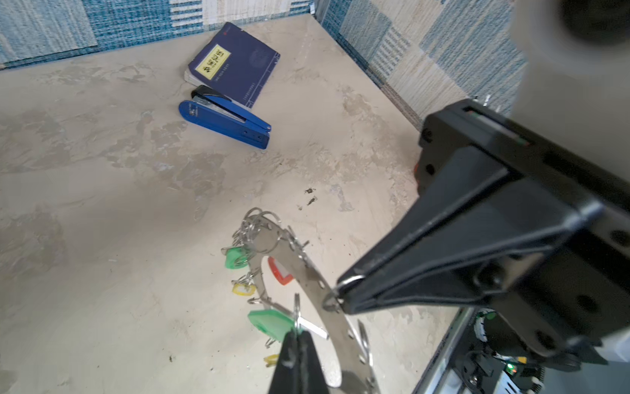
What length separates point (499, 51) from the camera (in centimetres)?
53.3

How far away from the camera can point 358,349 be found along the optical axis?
0.373 feet

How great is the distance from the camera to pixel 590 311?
4.15 inches

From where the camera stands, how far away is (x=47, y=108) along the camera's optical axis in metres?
0.345

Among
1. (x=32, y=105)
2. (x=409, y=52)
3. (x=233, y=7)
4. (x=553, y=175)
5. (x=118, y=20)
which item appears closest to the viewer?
(x=553, y=175)

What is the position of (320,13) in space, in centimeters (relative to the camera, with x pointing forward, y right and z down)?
(74.8, 1.2, -50.2)

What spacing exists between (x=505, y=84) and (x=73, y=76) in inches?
31.21

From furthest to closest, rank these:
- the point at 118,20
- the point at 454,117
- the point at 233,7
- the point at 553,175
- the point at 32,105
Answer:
the point at 233,7, the point at 118,20, the point at 32,105, the point at 454,117, the point at 553,175

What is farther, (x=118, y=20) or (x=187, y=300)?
(x=118, y=20)

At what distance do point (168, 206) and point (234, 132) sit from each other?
16.0 cm

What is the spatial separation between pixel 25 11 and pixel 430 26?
734 millimetres

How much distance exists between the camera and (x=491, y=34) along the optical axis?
0.528 m

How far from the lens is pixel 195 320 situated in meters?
0.305

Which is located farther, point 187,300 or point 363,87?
point 363,87

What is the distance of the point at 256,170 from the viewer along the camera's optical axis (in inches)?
16.91

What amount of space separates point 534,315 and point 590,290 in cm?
2.2

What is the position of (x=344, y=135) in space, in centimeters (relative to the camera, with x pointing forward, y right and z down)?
(54.7, 6.0, -12.3)

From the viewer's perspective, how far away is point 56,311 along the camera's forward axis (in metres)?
0.259

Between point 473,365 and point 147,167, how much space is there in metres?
0.576

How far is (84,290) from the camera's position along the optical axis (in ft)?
0.905

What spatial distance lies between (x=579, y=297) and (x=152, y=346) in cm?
36.0

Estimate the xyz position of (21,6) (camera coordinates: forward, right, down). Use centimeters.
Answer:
(33.2, -42.3, -25.7)

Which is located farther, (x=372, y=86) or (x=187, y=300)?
(x=372, y=86)
